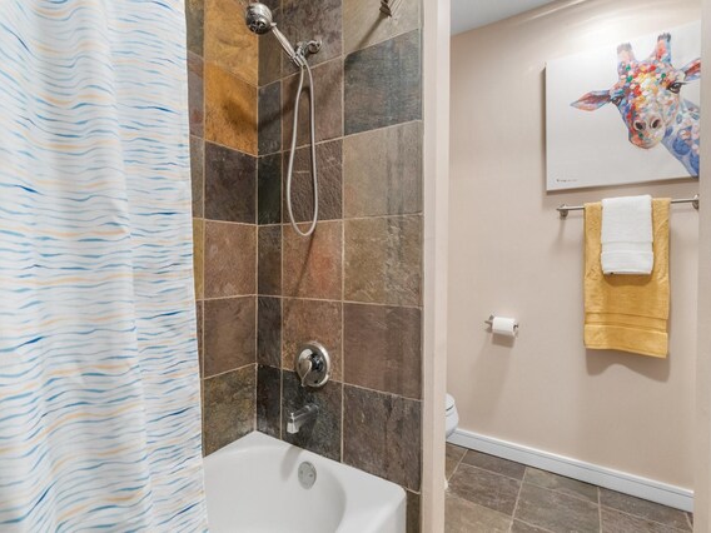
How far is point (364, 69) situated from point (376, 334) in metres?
0.86

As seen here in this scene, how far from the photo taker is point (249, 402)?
136cm

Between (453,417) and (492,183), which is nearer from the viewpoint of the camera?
(453,417)

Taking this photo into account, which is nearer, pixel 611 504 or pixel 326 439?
pixel 326 439

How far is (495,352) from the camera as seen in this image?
7.08 feet

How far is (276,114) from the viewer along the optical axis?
4.35ft

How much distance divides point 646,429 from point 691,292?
71cm

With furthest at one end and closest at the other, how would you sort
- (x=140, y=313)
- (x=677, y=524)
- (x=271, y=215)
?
(x=677, y=524) → (x=271, y=215) → (x=140, y=313)

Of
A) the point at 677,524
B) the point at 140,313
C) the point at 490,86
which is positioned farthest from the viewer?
the point at 490,86

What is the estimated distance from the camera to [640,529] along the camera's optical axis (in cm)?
159

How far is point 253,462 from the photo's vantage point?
124 centimetres

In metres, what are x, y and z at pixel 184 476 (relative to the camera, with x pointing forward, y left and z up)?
(0.49, 0.25, -0.30)

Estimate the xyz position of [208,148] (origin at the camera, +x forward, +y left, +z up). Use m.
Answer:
(1.18, 0.51, 0.41)

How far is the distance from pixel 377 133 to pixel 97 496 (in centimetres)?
106

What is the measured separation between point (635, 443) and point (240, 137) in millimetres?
2360

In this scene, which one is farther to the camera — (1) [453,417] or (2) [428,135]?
(1) [453,417]

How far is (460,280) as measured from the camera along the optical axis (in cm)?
227

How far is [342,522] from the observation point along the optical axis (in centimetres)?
95

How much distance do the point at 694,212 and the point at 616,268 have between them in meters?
0.40

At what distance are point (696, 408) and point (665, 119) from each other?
147 centimetres

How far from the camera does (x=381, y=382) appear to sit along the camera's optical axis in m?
1.11

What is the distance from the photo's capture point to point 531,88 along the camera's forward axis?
2041mm

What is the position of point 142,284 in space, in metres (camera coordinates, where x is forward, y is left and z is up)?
(0.45, 0.29, -0.02)
